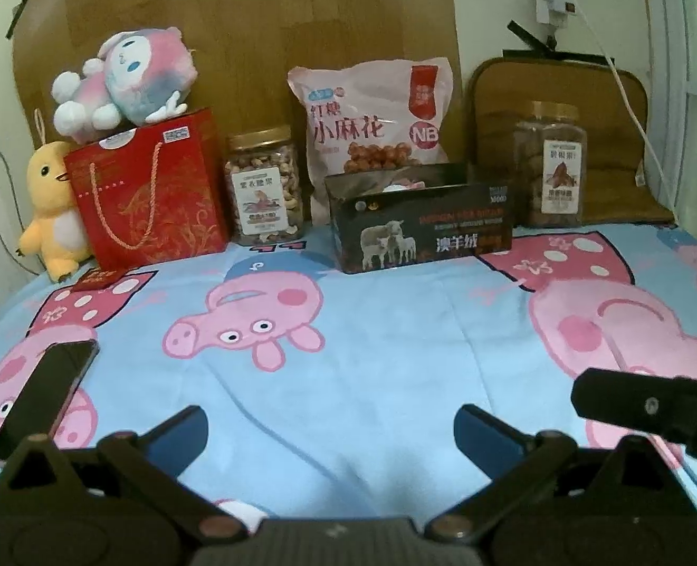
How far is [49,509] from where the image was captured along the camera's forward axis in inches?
1.85

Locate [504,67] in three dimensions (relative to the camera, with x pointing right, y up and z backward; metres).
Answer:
(0.239, 0.336, -0.505)

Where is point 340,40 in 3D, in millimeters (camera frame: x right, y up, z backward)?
(-9, 354, -495)

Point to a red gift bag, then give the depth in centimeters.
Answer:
[151, 192], 45.4 centimeters

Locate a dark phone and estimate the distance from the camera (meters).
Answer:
(44, 392), 0.270 meters

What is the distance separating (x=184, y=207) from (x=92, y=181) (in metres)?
0.139

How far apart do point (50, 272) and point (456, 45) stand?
722mm

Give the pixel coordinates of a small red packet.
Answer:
(101, 276)

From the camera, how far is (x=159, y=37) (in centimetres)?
41.3

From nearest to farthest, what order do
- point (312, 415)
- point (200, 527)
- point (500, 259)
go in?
point (200, 527)
point (312, 415)
point (500, 259)

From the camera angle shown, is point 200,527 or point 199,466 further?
point 199,466

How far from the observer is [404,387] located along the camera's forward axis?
266 millimetres

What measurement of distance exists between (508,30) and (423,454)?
60.5 centimetres

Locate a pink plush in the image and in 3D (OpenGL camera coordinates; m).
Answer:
(131, 80), at (-0.271, 0.265, -0.397)

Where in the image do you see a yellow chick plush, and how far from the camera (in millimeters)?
[51, 208], 452 millimeters

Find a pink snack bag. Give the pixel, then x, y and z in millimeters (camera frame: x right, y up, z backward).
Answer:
(373,118), at (34, 222, -498)

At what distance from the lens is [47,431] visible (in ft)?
0.762

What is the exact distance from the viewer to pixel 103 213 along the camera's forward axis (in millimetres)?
462

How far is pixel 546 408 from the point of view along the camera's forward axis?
9.21 inches

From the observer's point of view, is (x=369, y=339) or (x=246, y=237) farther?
(x=246, y=237)

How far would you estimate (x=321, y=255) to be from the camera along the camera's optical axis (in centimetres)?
46.4

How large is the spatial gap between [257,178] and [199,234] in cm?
11.2

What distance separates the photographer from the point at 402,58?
512 mm
